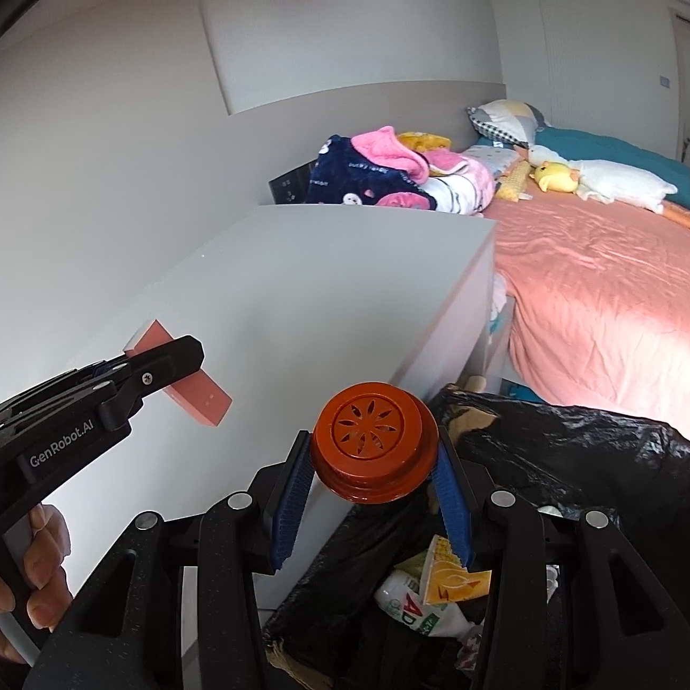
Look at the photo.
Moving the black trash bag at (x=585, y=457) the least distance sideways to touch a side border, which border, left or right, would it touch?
right
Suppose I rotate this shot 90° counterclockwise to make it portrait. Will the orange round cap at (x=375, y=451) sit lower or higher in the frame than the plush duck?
lower
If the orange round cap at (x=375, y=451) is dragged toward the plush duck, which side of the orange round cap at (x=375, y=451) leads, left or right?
right
